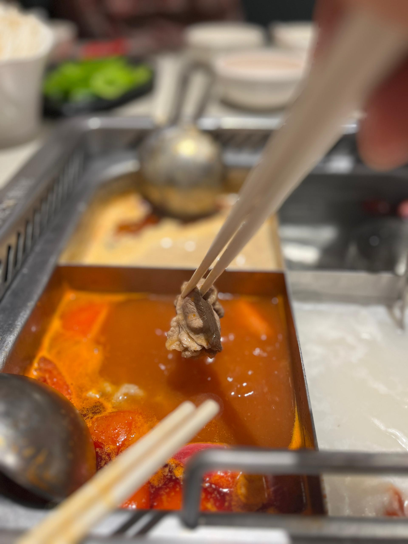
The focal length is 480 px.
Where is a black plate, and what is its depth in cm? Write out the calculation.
Pixel: (94, 103)
Opposite edges: (44, 112), (152, 88)
Span in pixels = sqrt((152 - 44)^2 + (112 - 88)^2) = 111 px
True span ≈ 15.0 cm
Depth = focal length * true span / span in pixels = 480 * 15.0 / 111 = 64.9 cm
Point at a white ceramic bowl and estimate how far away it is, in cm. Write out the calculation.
Pixel: (259, 77)
Opposite edges: (217, 80), (304, 74)
Span in pixels = sqrt((304 - 217)^2 + (80 - 74)^2) = 87 px
True span ≈ 12.0 cm
Depth = focal length * true span / span in pixels = 480 * 12.0 / 87 = 66.2 cm
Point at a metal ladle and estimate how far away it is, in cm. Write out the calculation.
Pixel: (184, 156)
Opposite edges: (177, 216), (193, 69)
Span in pixels = sqrt((193 - 177)^2 + (216 - 69)^2) = 148 px
True span ≈ 17.0 cm
Depth = focal length * true span / span in pixels = 480 * 17.0 / 148 = 55.1 cm
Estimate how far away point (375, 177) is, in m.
0.59
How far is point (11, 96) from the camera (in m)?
0.57
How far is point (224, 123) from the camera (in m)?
0.61
